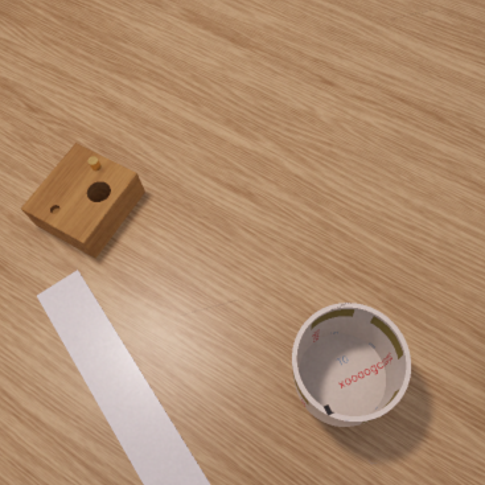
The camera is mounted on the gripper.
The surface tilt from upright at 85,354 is 90°.
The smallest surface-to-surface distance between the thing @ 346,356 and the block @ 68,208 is 16.6 cm.
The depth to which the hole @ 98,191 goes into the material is 2.3 cm.
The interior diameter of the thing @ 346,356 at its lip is 6.3 cm.
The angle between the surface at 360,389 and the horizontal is 0°.
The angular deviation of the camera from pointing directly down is 25°.
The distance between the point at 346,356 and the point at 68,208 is 22.5 cm.
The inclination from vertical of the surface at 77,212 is 90°.
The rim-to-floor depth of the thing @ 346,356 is 5.1 cm.
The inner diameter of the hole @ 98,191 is 1.8 cm.
